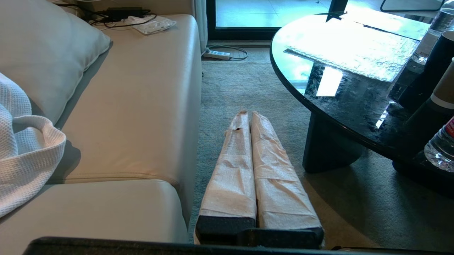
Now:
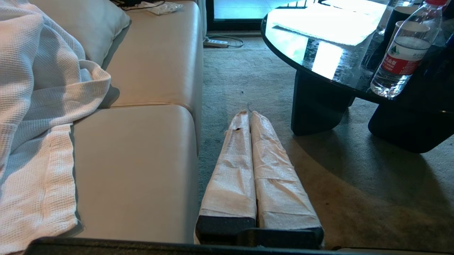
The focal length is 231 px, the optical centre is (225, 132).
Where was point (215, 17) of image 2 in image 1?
[217, 24]
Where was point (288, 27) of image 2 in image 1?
[304, 53]
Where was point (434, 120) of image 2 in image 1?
out of view
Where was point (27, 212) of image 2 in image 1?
out of view
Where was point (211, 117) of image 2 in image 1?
[210, 147]
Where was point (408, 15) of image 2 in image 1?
out of view
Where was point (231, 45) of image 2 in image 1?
[234, 57]
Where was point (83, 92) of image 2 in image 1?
[19, 170]
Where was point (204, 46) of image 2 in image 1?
[204, 57]
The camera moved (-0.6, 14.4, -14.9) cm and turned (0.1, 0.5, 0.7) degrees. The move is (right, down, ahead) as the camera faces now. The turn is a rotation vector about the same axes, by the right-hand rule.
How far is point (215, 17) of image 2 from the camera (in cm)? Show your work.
Same point in image 1: (217, 24)
Lens distortion: small
Corrected for the turn = (217, 24) rotated by (-0.1, -0.5, -0.7) degrees = (214, 25)
Parallax in y = 25 - 17 = 8 px, too small to triangulate
Estimated depth: about 196.5 cm
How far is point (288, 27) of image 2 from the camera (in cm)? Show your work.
Same point in image 1: (304, 53)
Lens distortion: small
Corrected for the turn = (304, 53) rotated by (-0.1, -0.5, -0.7) degrees = (301, 53)
Parallax in y = 53 - 27 = 26 px
Pixels from centre = 53 - 132 = -79 px
Depth = (focal length * move down - pixels from centre * move ahead) / parallax = (231 * 14.4 - (-79) * (-14.9)) / 26 = (3326.4 - 1177.1) / 26 = 2149.3 / 26 = 82.7 cm
